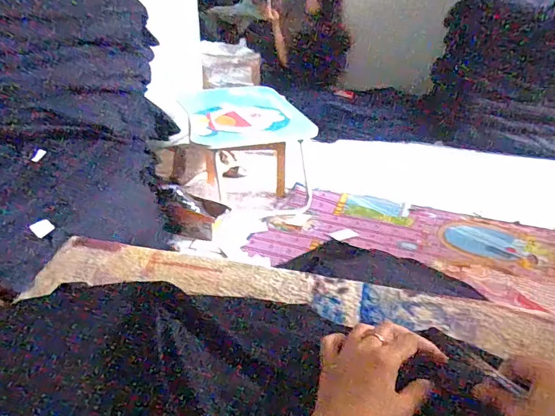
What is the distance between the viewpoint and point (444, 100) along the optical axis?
2008 mm

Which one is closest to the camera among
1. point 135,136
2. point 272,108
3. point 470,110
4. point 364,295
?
point 364,295

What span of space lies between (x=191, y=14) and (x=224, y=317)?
5.882 feet

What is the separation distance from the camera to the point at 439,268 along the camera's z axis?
114.3 cm

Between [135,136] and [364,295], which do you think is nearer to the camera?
[364,295]

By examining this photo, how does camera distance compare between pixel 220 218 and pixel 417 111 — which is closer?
pixel 220 218

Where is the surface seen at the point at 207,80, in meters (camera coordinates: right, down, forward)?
(-0.334, -0.605, 2.092)

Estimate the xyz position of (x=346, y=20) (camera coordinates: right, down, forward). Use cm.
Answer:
(34.5, -94.4, 220.8)

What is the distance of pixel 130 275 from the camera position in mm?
558

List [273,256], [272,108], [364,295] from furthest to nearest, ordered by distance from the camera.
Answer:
[272,108] > [273,256] > [364,295]

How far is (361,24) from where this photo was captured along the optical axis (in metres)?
2.187

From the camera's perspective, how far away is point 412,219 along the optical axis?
1.366 metres

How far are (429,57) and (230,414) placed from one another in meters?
2.082

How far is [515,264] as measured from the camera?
116.5 cm

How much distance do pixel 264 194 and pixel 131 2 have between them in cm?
71.2

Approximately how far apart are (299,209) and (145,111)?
0.559 m

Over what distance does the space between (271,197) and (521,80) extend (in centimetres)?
117.4

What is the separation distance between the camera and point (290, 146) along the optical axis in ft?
4.485

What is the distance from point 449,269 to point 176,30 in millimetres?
1541

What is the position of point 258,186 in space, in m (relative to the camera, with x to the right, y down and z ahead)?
(-0.066, -0.077, 1.566)

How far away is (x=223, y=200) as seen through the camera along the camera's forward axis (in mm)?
1318

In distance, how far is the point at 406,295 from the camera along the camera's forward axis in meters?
0.518

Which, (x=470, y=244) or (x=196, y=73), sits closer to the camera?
(x=470, y=244)
